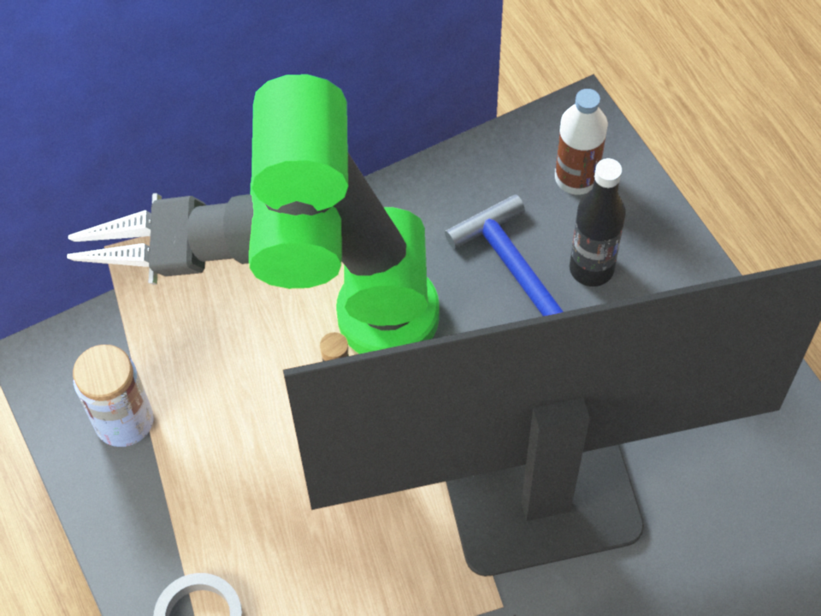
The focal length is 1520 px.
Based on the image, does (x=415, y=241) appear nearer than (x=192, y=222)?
No

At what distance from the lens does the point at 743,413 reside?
5.744ft

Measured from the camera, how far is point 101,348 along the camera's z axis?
1.797 meters

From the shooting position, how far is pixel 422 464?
1673 millimetres

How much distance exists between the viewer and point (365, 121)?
2.480m

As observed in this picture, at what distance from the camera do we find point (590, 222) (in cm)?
187.0

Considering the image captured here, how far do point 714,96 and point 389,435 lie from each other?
5.554 feet

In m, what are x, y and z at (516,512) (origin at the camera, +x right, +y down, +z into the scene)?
(0.129, 0.247, 1.833)

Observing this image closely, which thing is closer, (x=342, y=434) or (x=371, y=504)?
(x=342, y=434)

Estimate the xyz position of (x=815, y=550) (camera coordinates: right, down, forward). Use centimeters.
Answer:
(48.5, 29.0, 181.5)

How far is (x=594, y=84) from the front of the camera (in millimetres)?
2153

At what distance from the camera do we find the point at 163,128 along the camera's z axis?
2.237 m

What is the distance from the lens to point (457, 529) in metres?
1.826

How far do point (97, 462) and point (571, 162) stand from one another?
0.724 metres

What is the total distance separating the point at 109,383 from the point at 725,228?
149.6 cm

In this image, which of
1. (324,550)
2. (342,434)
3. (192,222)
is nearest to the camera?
(342,434)

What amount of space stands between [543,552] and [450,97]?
38.68 inches
